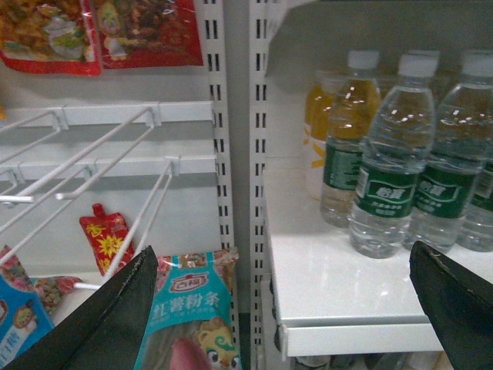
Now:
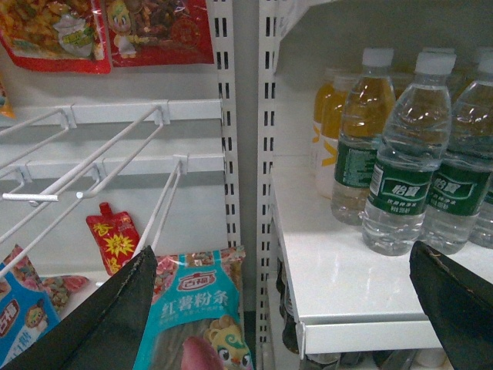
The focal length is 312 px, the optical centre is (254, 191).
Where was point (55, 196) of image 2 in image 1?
[30, 198]
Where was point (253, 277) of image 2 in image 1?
[247, 279]
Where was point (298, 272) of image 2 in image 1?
[284, 274]
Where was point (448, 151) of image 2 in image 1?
[433, 153]
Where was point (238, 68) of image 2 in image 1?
[229, 70]
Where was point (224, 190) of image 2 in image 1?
[216, 191]
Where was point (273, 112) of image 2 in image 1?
[264, 114]
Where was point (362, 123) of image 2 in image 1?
[349, 125]
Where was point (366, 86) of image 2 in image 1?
[352, 88]
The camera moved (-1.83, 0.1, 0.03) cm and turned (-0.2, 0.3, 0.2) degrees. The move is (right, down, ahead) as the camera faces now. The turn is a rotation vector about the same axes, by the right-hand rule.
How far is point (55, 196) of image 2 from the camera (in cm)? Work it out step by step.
Same point in image 1: (30, 198)
Lens distortion: small
Corrected for the turn = (30, 198) rotated by (0.2, -0.3, -0.2) degrees = (28, 198)
Parallax in x = 28 - 55 = -27 px
Pixels from centre = 28 - 254 = -226 px
Depth = (focal length × move right - pixels from centre × move ahead) / parallax = (312 × (-1.83) - (-226) × 0.03) / (-27) = (-570.96 - (-6.78)) / (-27) = -564.18 / (-27) = 20.9 cm
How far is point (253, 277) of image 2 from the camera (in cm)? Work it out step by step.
Same point in image 1: (247, 279)
Lens distortion: small
Corrected for the turn = (247, 279) rotated by (0.2, -0.3, -0.2) degrees = (246, 278)
Parallax in x = 246 - 253 = -7 px, too small to triangulate
Depth ≈ 75.6 cm
